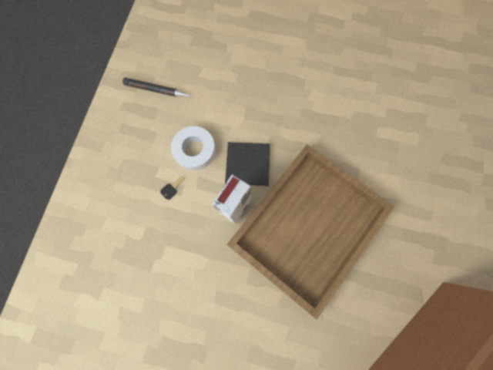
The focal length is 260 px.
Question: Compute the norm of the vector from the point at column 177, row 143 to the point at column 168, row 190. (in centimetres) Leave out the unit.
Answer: 6.9

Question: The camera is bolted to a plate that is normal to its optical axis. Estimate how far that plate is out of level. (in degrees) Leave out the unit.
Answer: 13

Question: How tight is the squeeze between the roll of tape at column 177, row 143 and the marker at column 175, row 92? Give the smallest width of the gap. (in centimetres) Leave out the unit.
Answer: 5.8

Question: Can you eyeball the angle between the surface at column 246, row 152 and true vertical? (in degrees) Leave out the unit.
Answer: 90

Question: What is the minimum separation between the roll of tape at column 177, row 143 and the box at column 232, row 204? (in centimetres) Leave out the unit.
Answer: 5.8

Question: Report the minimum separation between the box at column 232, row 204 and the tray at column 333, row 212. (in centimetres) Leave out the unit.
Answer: 1.0

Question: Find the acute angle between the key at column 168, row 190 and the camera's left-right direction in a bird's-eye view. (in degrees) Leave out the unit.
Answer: 46

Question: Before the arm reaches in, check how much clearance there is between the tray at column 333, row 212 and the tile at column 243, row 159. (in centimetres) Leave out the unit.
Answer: 0.7

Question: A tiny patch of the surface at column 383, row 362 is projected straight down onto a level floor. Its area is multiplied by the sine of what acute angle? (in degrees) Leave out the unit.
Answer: 0

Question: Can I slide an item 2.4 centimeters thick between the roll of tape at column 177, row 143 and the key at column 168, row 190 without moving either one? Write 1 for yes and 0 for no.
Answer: 0

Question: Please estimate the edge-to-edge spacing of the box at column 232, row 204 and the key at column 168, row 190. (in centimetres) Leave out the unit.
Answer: 7.4

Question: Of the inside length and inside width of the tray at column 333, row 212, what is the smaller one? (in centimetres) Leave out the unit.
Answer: 12.7

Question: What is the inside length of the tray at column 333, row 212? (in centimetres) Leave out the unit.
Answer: 16.1

